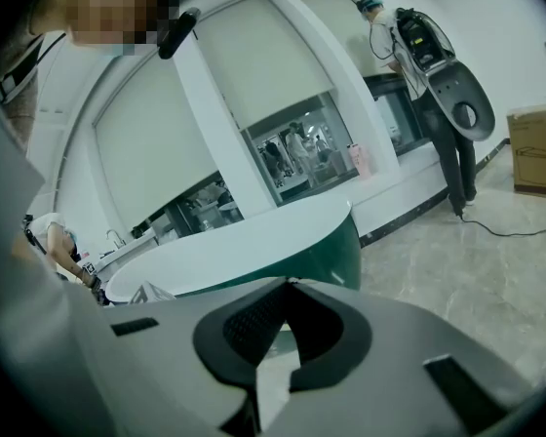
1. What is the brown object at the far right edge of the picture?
It is a cardboard box.
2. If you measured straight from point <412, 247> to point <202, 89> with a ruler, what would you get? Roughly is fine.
about 173 cm
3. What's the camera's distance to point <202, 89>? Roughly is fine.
about 76 cm
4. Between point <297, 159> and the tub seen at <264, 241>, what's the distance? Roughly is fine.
about 79 cm
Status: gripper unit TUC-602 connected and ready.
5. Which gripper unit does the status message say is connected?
The connected gripper unit is TUC-602.
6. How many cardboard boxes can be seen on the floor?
One.
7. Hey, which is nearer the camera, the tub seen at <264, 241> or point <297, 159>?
the tub seen at <264, 241>
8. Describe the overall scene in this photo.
The view is from a wide-angle camera in a bright white room with a shiny marble-look floor and windows with pale blinds partly lowered. A large curved fixture, white on top and green on the side, sits in the middle, with grey and black gripper parts in front. People are working around it, and one of them wears a bulky device on their back.
